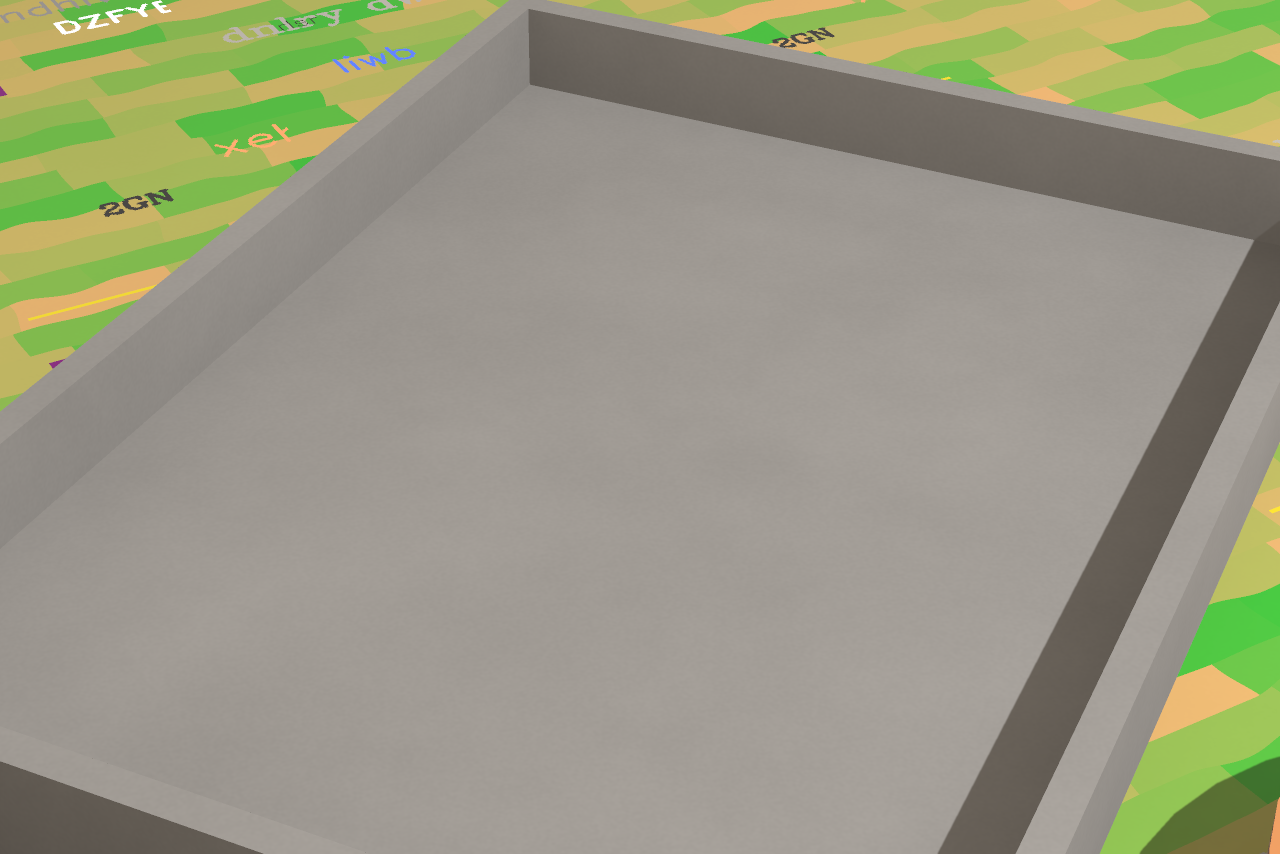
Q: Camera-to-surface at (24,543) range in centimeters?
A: 39.4 centimetres
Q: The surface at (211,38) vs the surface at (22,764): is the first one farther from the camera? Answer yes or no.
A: yes
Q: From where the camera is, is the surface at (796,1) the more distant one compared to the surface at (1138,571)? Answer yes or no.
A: yes
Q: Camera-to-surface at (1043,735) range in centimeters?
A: 35.7 centimetres
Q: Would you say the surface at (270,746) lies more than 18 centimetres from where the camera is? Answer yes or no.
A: yes
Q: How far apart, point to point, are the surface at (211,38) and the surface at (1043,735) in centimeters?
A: 29.0 centimetres
